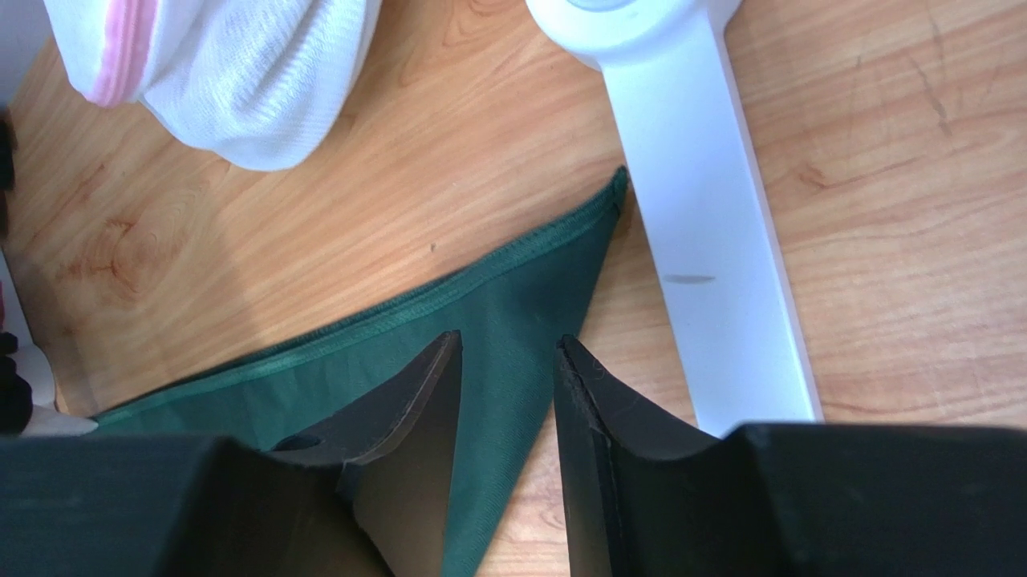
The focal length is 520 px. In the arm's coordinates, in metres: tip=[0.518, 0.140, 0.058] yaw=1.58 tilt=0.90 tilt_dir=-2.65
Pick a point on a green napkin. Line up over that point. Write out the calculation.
Green napkin: pixel (515, 299)
Where the gripper would land: (554, 326)
Gap right in the picture ≈ -0.015 m
Gap up in the picture ≈ 0.008 m
Picture right, in the arm's axes = (cos(yaw), sin(yaw)) = (cos(1.58), sin(1.58)) = (-0.009, 1.000)
Picture up, in the arm's axes = (-sin(yaw), cos(yaw)) = (-1.000, -0.009)
Move = gap right * picture right + gap up * picture up = -0.015 * (-0.009, 1.000) + 0.008 * (-1.000, -0.009) = (-0.008, -0.015) m
Target = tip + move = (0.518, 0.140) + (-0.008, -0.015) = (0.510, 0.125) m
Length of the move = sqrt((-0.008)^2 + (-0.015)^2) = 0.017 m
Lined up to begin with (within 0.02 m)? 0.017 < 0.02, so yes
